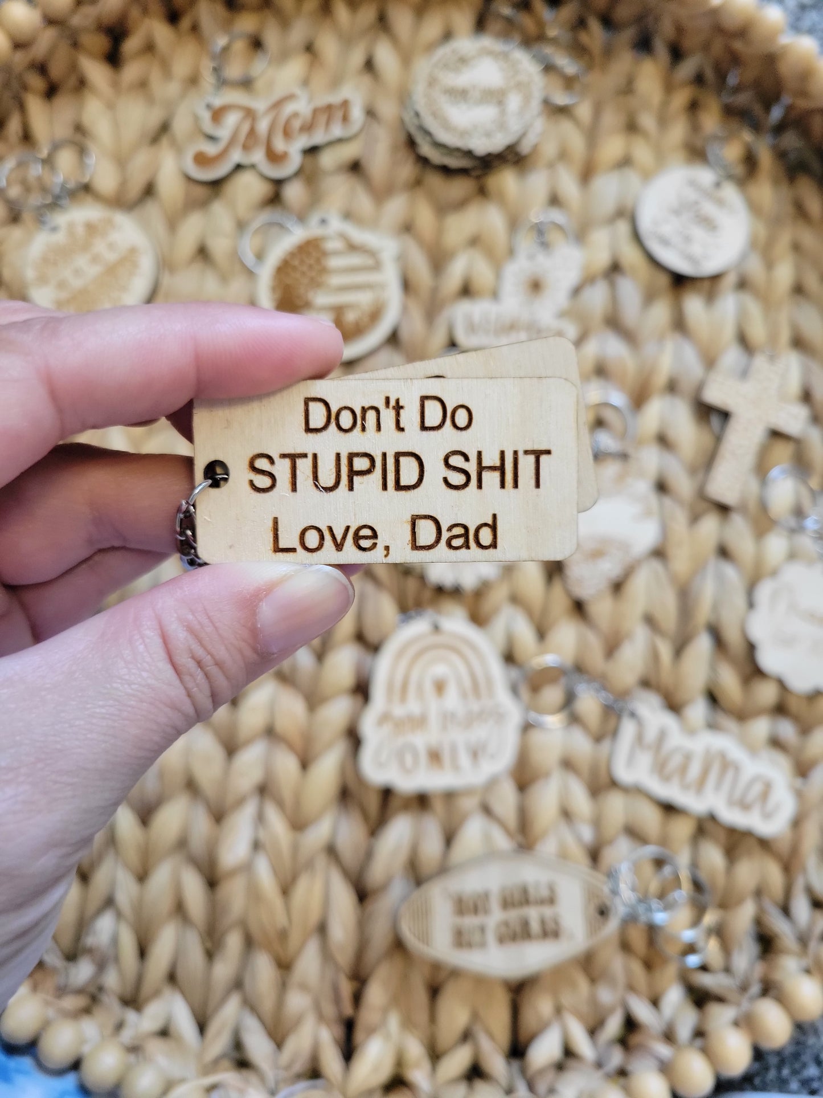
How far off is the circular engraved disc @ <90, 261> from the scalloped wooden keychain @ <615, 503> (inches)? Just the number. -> 8.1
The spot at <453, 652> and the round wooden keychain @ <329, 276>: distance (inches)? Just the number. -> 5.5
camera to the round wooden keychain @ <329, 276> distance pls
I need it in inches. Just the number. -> 18.4
